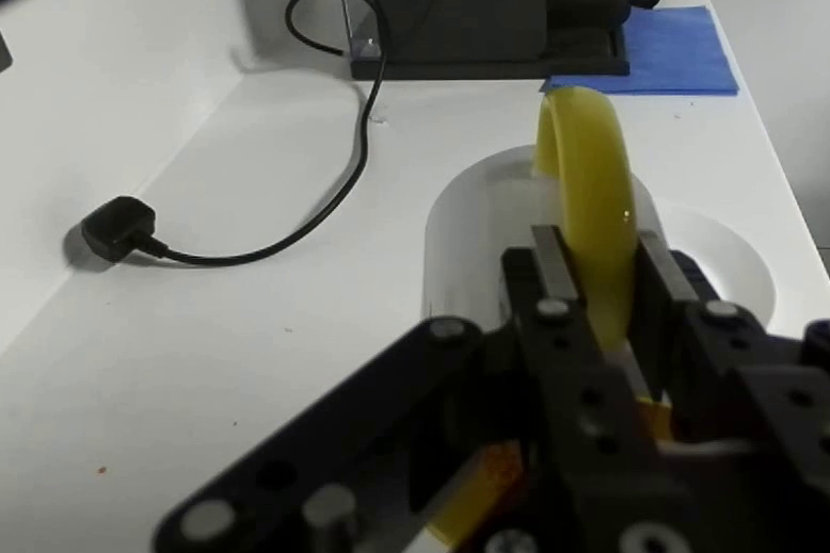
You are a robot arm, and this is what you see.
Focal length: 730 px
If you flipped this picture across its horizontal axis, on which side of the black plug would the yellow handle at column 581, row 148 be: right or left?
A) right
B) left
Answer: A
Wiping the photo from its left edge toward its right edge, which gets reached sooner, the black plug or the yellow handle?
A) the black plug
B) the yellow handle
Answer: A
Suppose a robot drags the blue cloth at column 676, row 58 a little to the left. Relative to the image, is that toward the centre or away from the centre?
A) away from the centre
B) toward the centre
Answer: B
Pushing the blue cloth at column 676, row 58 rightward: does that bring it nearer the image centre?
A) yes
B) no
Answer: B
